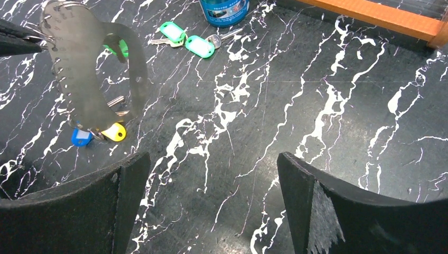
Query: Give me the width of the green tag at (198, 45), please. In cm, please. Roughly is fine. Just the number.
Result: 2
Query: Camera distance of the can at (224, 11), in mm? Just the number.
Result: 285
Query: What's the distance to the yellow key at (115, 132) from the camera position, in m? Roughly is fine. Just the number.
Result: 0.29
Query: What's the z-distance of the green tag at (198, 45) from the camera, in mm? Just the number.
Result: 306
